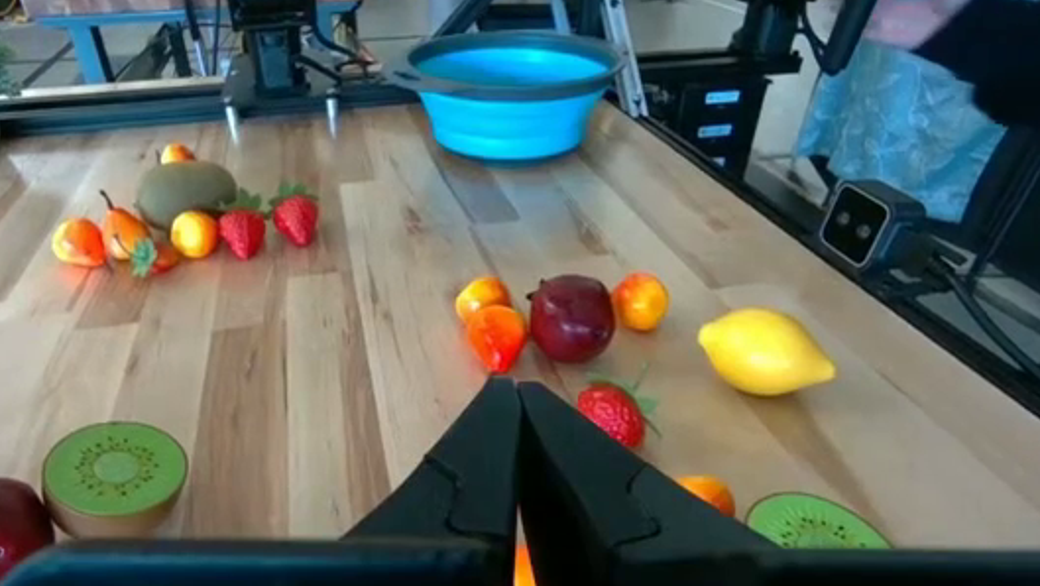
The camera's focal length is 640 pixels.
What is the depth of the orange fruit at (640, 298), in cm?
37.1
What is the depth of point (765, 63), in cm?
79.8
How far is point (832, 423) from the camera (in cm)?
31.3
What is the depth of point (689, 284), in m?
0.420
